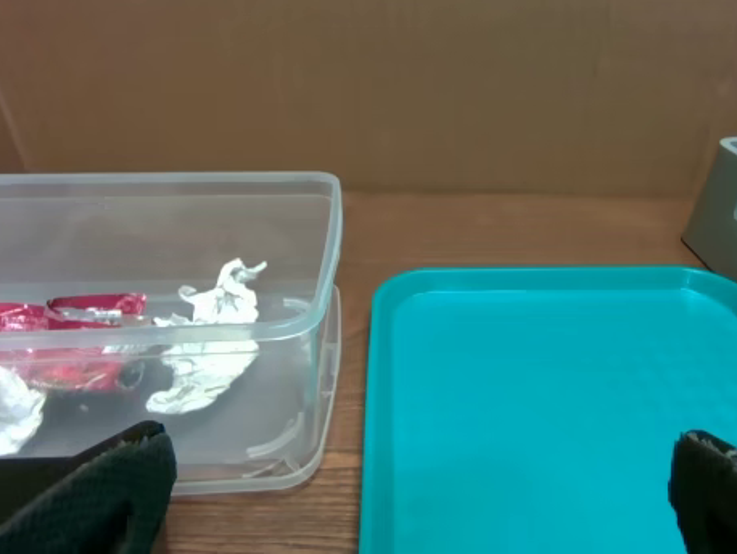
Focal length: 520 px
Measure how far the teal tray @ (x=549, y=369) is from the gripper's fingertips.
A. 28 centimeters
B. 47 centimeters
A
How far must I translate sideways so my jaws align with the red shiny snack wrapper @ (x=57, y=377)?
A. 20 centimeters right
B. 20 centimeters left
B
Give me the depth of the red shiny snack wrapper @ (x=57, y=377).
A. 86 centimeters
B. 49 centimeters
C. 28 centimeters
C
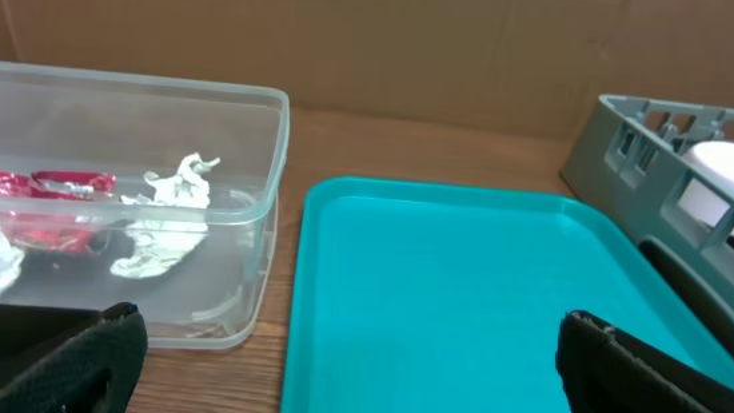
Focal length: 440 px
Measure how far the red shiny snack wrapper @ (x=51, y=185) is from the gripper's fingertips.
A. 34 centimeters
B. 74 centimeters
C. 158 centimeters
A
How far must I translate sideways so my jaws align with the teal tray @ (x=446, y=270)?
A. 8 centimeters right
B. 8 centimeters left
A
Give me the depth of the teal tray @ (x=446, y=270).
A. 36 centimeters
B. 67 centimeters
C. 126 centimeters
D. 19 centimeters
A
